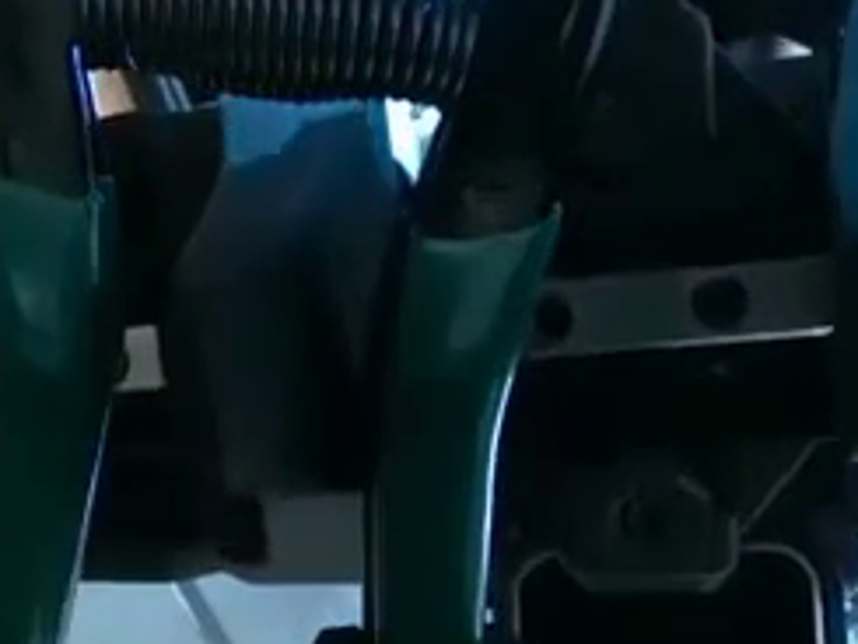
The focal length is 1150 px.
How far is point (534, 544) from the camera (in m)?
0.159
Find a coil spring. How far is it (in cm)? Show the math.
Location: (278, 19)
Edges: (77, 16), (472, 25)
Size in pixels = sqrt((472 - 77)^2 + (25 - 16)^2) = 395 px
Actual size: about 2.8 cm
Depth = focal length * actual size / size in pixels = 1150 * 2.8 / 395 = 8.2 cm
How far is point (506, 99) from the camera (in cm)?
8.0
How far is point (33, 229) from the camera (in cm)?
8.7
